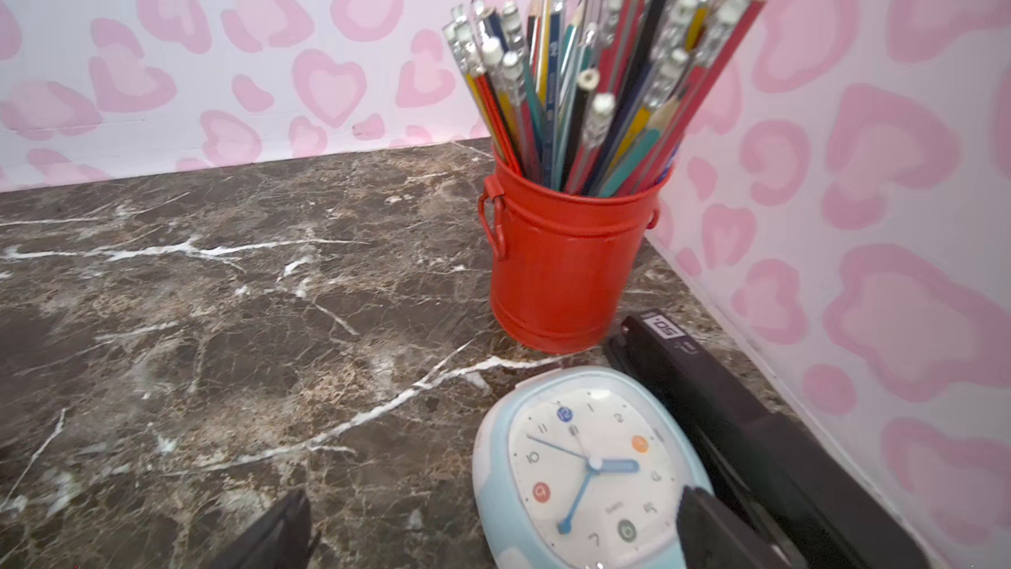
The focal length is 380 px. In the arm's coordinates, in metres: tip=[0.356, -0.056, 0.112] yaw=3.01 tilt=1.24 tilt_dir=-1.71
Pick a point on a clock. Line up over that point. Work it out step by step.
Clock: at (586, 462)
Going straight down, the gripper lands at: (492, 555)
Error right in the image ~ 0.041 m
Error up in the image ~ 0.031 m
Image right, in the arm's axes = (cos(yaw), sin(yaw)) = (cos(3.01), sin(3.01)) = (-0.991, 0.131)
Image up, in the arm's axes = (-sin(yaw), cos(yaw)) = (-0.131, -0.991)
Move = error right * image right + error up * image up = 0.041 * (-0.991, 0.131) + 0.031 * (-0.131, -0.991) = (-0.045, -0.025) m
Goal = tip + move = (0.356, -0.056) + (-0.045, -0.025) = (0.311, -0.081) m
Distance to move = sqrt((-0.045)**2 + (-0.025)**2) = 0.051 m
Lined up before moving (within 0.02 m)? 0.051 >= 0.02, so no
